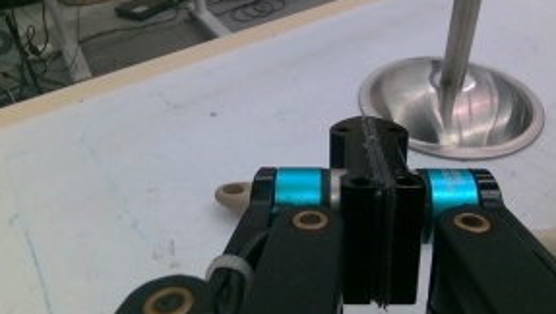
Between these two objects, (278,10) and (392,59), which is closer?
(392,59)

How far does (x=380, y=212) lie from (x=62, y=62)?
1997 millimetres

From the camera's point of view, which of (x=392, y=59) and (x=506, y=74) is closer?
(x=506, y=74)

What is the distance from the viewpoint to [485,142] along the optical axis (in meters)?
0.290

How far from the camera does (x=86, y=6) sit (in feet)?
7.588

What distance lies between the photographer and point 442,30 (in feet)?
1.452

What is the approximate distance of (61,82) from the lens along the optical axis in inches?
66.48

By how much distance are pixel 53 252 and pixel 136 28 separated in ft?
6.576

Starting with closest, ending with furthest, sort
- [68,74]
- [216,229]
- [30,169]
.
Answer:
[216,229] → [30,169] → [68,74]

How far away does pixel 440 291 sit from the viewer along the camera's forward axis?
68mm

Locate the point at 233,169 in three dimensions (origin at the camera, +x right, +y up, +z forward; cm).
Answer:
(-3.0, -0.8, 29.7)

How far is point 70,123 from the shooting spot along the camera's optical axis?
357 mm

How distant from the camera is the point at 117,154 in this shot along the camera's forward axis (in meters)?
0.321

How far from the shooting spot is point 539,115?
309mm

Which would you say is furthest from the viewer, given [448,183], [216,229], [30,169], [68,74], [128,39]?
[128,39]

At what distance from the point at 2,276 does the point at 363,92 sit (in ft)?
0.895

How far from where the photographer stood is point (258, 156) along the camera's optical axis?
1.002 feet

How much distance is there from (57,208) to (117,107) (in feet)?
0.371

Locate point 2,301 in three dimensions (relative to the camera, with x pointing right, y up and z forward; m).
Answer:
(-0.140, -0.074, 0.236)

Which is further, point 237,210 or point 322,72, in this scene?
point 322,72

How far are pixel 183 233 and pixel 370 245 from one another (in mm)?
200

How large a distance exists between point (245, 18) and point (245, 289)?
2.138m

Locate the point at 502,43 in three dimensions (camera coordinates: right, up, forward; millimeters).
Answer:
(234, 118, 409)
